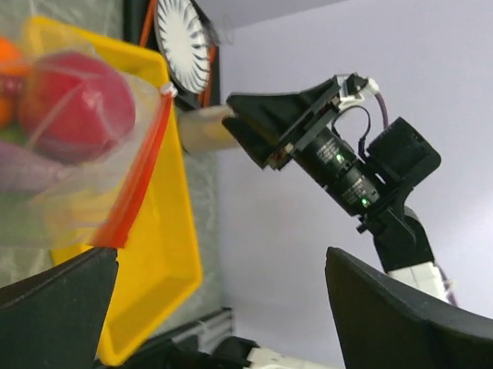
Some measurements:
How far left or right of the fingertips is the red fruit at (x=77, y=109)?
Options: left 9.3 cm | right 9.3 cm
left 9.3 cm
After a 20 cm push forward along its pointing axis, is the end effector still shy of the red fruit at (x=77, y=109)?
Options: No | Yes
No
